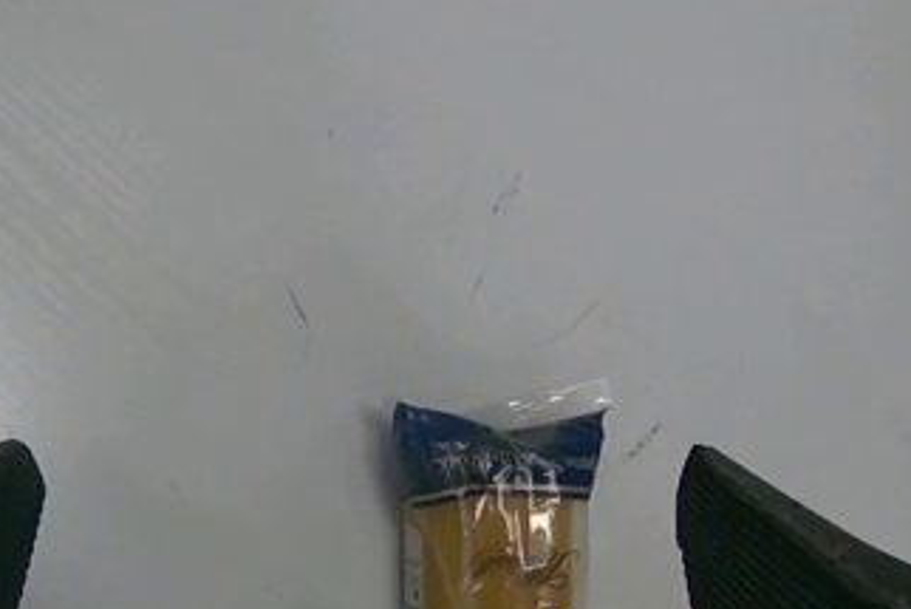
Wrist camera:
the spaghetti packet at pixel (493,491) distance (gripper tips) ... 20.4 cm
